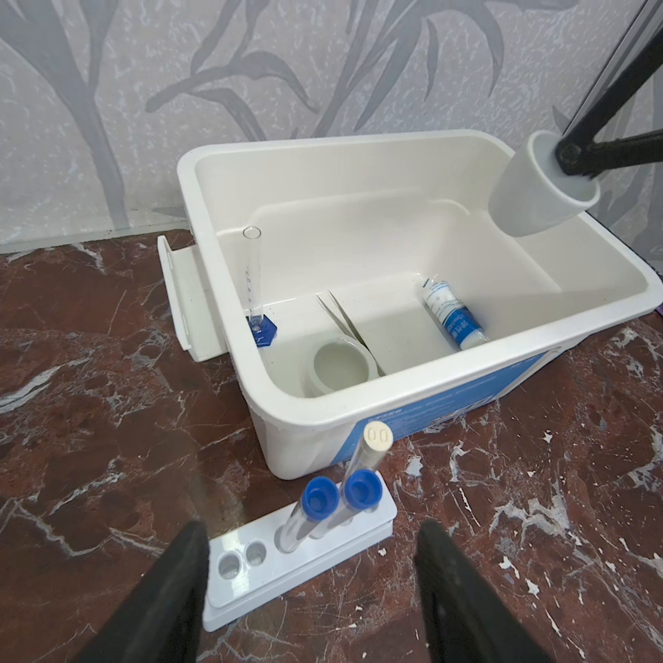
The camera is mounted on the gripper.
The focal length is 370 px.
Query: Someone who gets it right says the bottle seen at (446, 307) is on which side of the gripper in the camera view, left or right?
Result: right
Query: If arms enter from the left and right edges of the photo and the nearer arm always does the grasp, should the left arm take the bottle seen at (446, 307)?
Result: no
